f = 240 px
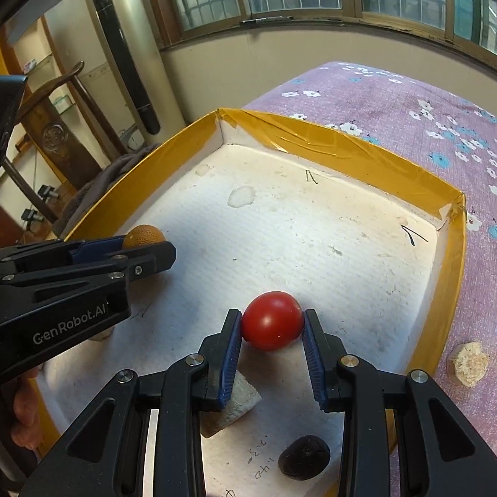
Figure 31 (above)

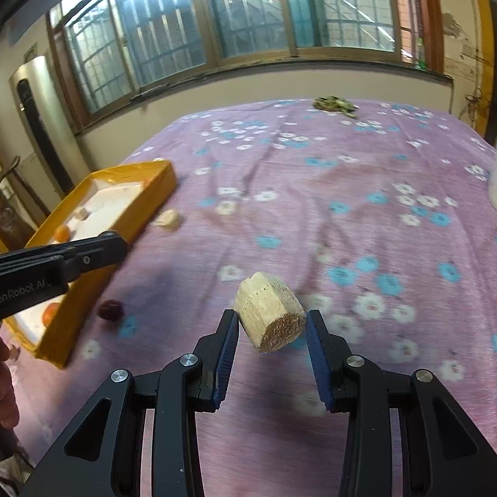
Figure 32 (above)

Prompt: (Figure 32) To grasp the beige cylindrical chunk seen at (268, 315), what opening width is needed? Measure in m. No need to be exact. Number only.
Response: 0.03

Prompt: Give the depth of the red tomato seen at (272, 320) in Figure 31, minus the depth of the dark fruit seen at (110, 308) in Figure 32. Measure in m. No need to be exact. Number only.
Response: -0.08

